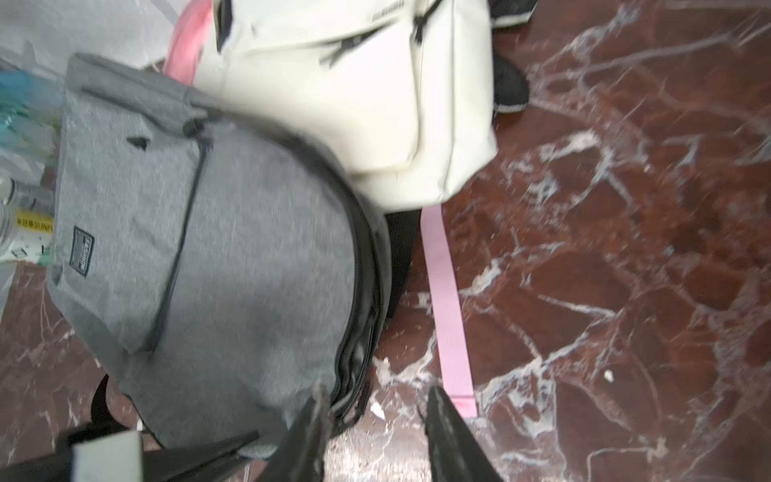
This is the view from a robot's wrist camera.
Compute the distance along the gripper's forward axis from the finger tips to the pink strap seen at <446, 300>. 15.1cm.
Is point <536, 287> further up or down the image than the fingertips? Point <536, 287> is further up in the image.
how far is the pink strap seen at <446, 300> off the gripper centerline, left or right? My estimate is 6.6cm right.
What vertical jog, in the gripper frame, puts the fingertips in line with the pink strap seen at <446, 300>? You'd move 7.7cm down.
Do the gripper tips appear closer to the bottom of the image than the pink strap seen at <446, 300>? Yes.
